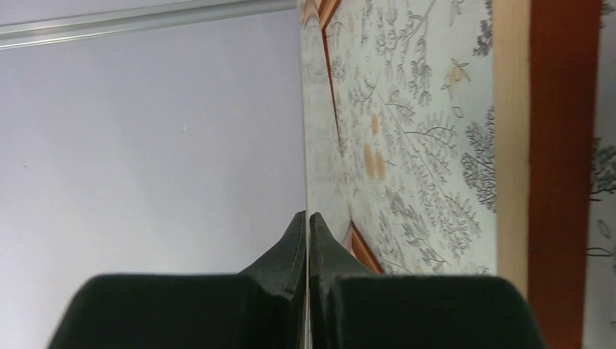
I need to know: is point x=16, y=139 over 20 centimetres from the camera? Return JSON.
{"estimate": true}
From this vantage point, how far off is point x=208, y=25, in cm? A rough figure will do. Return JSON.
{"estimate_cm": 54}
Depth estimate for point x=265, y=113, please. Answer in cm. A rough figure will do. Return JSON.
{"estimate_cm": 60}
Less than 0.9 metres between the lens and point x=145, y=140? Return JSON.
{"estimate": true}
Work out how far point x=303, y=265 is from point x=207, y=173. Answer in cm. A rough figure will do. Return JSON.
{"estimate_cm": 58}
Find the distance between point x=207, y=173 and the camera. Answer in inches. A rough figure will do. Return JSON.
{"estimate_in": 25}
